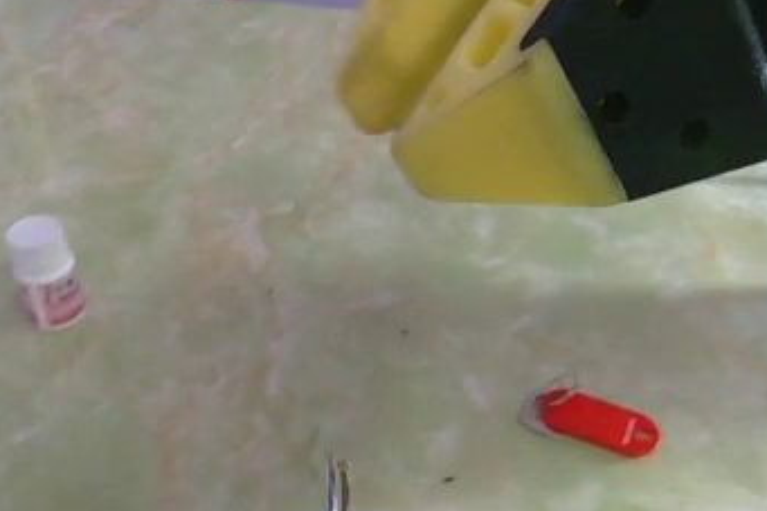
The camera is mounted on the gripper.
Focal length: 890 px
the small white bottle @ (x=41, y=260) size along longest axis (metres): 0.057
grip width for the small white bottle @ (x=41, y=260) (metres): 0.027
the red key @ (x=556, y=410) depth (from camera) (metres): 0.369
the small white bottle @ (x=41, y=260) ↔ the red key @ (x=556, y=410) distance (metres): 0.237
